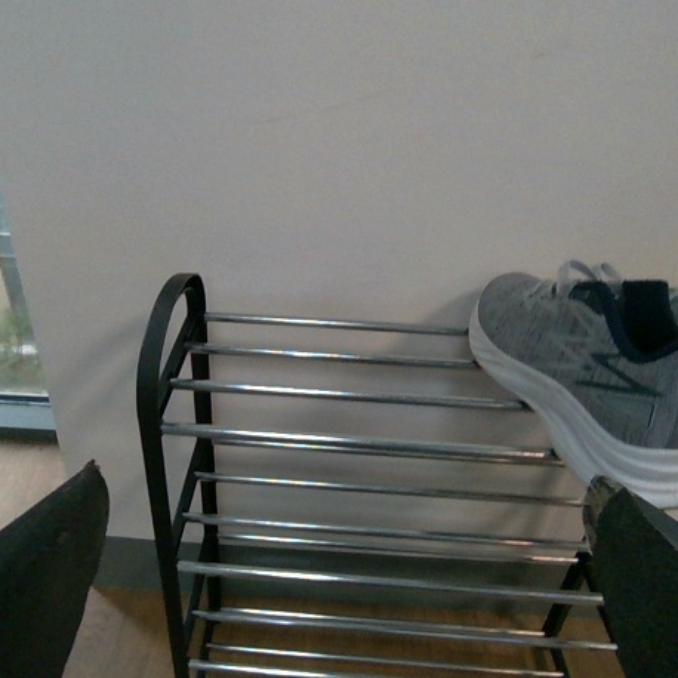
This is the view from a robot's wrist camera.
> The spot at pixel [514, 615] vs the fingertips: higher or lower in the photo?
lower
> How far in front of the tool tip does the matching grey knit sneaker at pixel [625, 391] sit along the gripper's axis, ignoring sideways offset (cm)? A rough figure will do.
~21 cm
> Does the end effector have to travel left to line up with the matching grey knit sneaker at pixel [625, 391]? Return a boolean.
false
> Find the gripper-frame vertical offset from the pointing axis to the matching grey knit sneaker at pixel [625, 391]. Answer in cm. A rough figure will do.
down: 12 cm
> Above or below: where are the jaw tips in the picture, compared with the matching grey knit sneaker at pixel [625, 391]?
below
